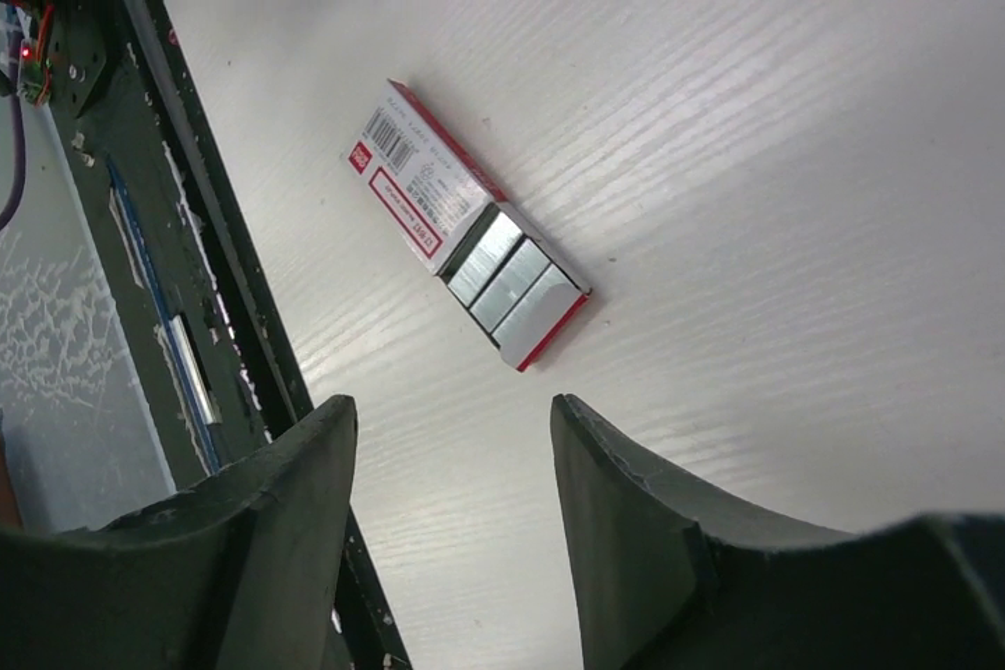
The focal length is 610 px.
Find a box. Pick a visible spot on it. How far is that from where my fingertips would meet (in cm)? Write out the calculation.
Where the fingertips would meet: at (452, 405), depth ≈ 15.0 cm
Box: at (521, 292), depth ≈ 21.1 cm
Ahead = object depth - fingertip depth = 21.1 - 15.0 = 6.1 cm
Right of the fingertips ≈ 2.3 cm
Down from the fingertips ≈ -3.2 cm
Straight-line distance = √(ahead² + right² + down²) = √(6.1² + 2.3² + (-3.2)²) = 7.3 cm
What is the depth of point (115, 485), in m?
0.45
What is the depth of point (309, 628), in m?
0.10
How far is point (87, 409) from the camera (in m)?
0.46
